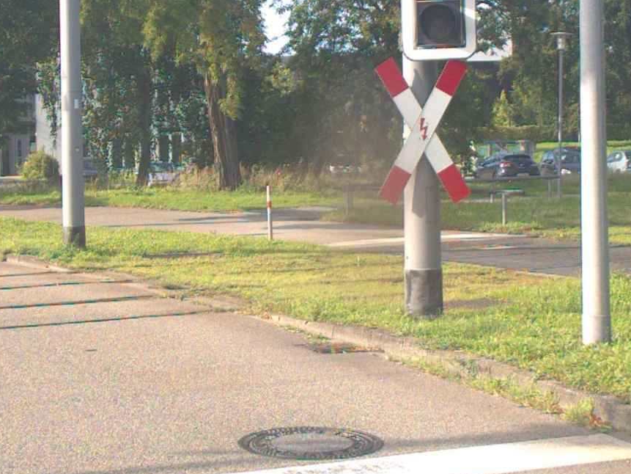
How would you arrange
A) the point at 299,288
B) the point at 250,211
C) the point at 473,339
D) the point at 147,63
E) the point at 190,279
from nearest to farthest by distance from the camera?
the point at 473,339 → the point at 299,288 → the point at 190,279 → the point at 250,211 → the point at 147,63

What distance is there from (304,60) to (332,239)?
696 inches

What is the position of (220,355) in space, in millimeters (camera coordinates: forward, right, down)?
(9273, -743, 875)

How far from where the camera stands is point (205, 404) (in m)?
7.45

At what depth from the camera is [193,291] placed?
13558 millimetres

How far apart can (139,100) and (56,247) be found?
22.0m

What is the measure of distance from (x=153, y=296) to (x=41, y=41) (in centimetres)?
1143

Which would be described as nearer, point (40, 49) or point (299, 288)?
point (299, 288)

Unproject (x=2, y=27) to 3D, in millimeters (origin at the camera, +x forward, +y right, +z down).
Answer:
(22184, -5998, -3810)

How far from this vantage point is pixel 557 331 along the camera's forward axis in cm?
962

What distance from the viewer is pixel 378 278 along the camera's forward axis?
14.9 m

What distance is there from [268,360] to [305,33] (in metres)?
30.4

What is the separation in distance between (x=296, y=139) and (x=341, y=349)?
31.8m

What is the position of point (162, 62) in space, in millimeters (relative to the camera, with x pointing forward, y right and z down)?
(40470, -5294, -5749)

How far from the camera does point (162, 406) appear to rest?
24.2 ft

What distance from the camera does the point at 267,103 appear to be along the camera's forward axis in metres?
40.2

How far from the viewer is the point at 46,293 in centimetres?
1337

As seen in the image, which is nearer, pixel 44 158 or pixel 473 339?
pixel 473 339

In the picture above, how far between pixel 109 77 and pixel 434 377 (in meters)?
30.9

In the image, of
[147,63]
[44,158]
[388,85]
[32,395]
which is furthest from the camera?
[44,158]

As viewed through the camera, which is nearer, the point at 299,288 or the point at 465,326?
the point at 465,326

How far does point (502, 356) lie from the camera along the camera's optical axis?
8.45 meters

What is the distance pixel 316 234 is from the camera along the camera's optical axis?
2169cm
